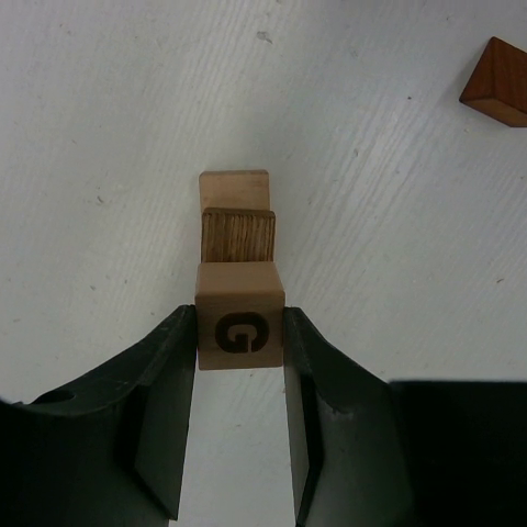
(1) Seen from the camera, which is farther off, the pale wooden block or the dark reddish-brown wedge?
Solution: the dark reddish-brown wedge
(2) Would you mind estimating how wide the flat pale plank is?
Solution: 1.6 cm
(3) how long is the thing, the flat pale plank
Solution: 2.9 cm
